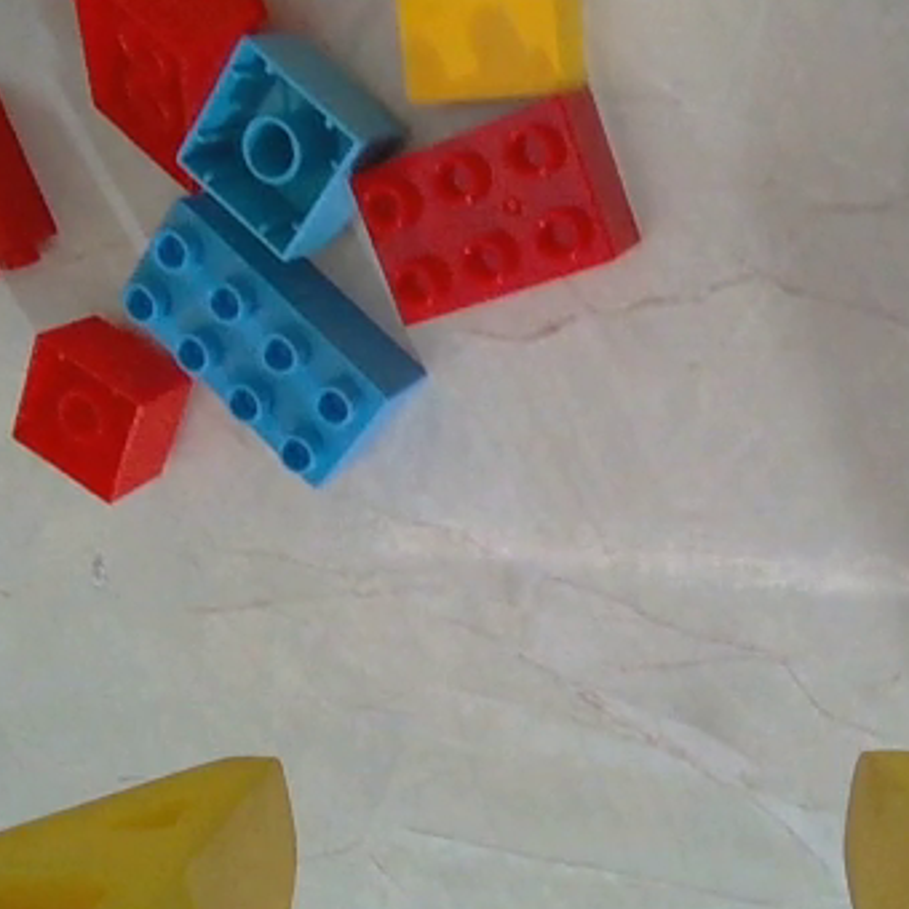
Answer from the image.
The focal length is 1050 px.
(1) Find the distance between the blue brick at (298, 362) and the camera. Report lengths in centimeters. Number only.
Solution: 22.0
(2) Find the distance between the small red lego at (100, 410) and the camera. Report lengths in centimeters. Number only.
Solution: 24.6
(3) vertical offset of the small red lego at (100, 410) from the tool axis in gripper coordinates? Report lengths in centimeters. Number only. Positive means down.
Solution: 3.6
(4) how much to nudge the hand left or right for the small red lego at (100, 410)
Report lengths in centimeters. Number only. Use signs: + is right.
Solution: -10.8
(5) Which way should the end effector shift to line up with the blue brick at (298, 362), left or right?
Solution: left
